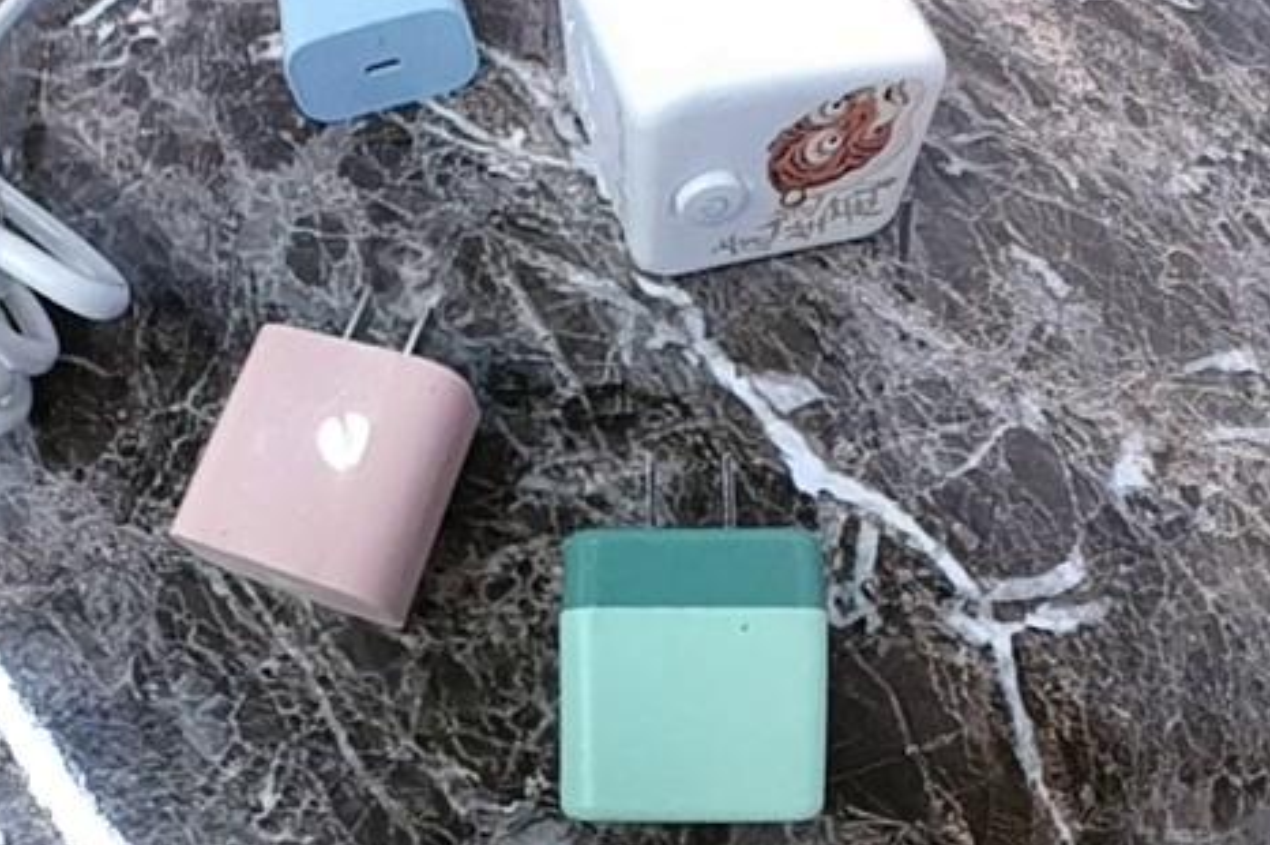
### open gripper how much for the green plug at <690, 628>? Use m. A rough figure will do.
0.04 m.

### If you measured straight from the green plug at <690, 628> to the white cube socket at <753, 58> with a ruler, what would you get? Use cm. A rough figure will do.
9 cm.

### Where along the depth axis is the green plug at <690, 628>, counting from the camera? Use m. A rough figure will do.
0.14 m.

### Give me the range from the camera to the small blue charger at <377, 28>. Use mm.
179 mm.

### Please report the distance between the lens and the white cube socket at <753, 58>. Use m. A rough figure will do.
0.13 m.

